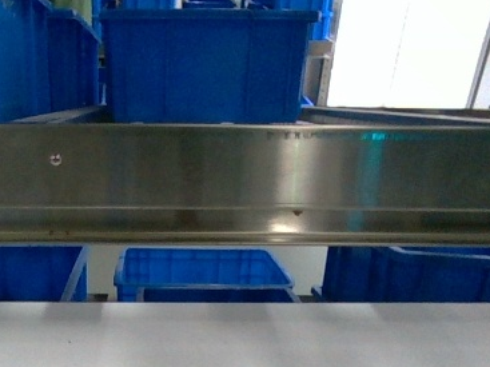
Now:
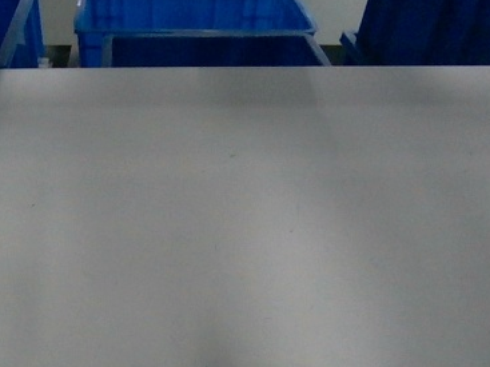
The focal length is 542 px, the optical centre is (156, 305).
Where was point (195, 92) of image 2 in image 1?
[207, 314]
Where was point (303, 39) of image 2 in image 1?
[284, 290]
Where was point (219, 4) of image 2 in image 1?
[221, 266]
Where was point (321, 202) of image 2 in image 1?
[273, 363]
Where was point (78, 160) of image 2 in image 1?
[147, 344]
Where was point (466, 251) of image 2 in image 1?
out of view
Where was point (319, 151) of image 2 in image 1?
[273, 341]
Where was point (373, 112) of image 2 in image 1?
[302, 324]
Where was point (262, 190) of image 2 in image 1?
[243, 358]
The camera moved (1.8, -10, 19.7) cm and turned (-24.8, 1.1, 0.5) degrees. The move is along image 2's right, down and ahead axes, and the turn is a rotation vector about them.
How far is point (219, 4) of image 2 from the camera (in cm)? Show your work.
In image 1: (221, 266)
Lens distortion: small
With the camera's turn undone = (221, 266) rotated by (24.8, -1.1, -0.5) degrees = (217, 5)
Parallax in x = 217 - 219 = -2 px, too small to triangulate
Depth by eye ~ 111.4 cm
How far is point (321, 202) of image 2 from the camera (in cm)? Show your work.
In image 1: (273, 363)
Lens distortion: small
With the camera's turn undone = (273, 363) rotated by (24.8, -1.1, -0.5) degrees = (267, 121)
Parallax in y = 121 - 202 = -81 px
Pixels from centre = 121 - 305 = -184 px
Depth = (focal length * move down - pixels from centre * move ahead) / parallax = (542 * (-10) - (-184) * 19.7) / (-81) = (-5420 - (-3624.8)) / (-81) = -1795.2 / (-81) = 22.2 cm
